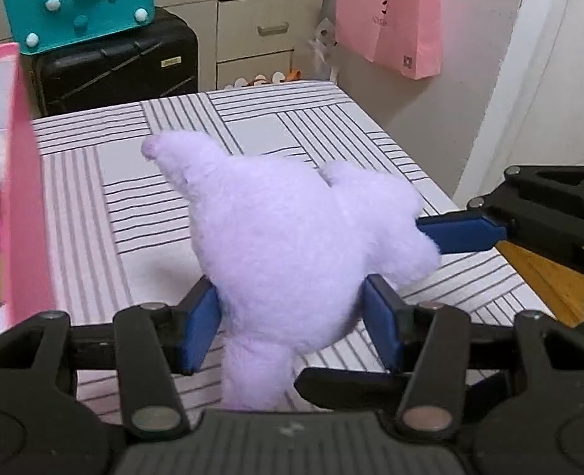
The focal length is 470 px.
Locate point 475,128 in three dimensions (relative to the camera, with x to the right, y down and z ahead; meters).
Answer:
(0.388, -0.221, 0.905)

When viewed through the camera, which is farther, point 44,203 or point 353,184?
point 44,203

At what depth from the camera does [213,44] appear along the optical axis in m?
1.140

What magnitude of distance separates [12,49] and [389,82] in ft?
3.156

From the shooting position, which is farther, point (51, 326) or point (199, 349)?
point (199, 349)

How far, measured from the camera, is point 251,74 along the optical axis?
1.278 metres

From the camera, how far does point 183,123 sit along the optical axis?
0.417 meters

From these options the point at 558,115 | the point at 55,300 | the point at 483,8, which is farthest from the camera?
the point at 558,115

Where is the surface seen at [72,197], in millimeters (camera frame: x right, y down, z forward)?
(-170, -27, 330)

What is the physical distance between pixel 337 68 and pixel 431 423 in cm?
129.2

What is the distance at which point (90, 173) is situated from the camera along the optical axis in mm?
353

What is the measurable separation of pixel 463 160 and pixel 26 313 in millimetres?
958

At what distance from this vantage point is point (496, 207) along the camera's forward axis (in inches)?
7.08

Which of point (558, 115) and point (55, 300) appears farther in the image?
point (558, 115)

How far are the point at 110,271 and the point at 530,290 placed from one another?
0.987 feet

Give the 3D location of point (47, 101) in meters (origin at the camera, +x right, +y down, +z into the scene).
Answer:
(-0.473, -0.249, 0.776)

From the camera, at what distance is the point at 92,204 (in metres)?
0.329

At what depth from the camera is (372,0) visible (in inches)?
37.15

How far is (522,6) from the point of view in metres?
0.696

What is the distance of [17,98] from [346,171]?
0.221 metres

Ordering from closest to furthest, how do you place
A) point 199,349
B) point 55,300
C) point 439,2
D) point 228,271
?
1. point 199,349
2. point 228,271
3. point 55,300
4. point 439,2

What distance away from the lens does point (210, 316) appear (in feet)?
0.448

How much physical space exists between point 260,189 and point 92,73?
0.791 meters
